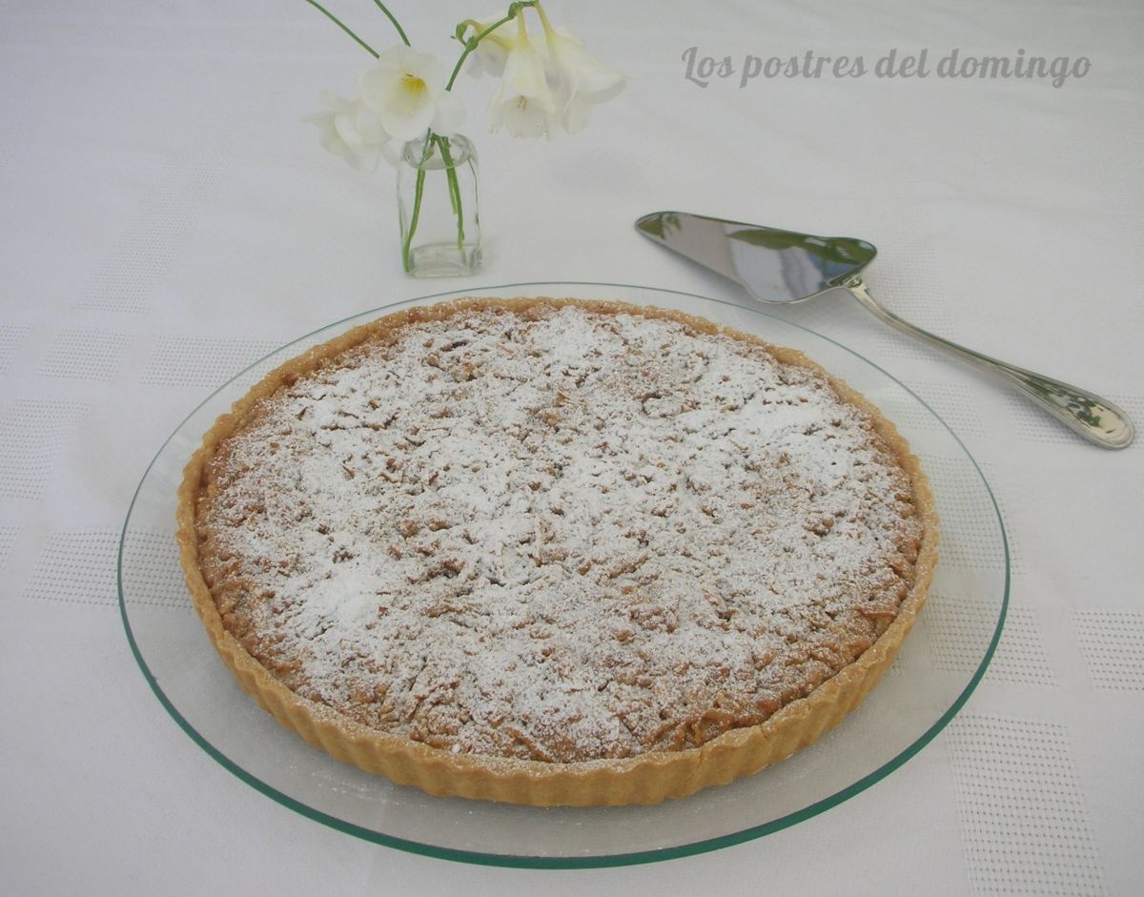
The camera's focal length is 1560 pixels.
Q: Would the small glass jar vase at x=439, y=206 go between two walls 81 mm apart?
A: Yes.
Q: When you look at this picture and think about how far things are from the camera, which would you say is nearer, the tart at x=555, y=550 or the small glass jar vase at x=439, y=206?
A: The tart is closest.
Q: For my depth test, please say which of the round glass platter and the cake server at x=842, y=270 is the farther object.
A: Probably the cake server.
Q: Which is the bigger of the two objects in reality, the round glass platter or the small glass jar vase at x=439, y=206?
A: The round glass platter.
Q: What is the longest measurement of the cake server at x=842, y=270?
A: close to 247 mm
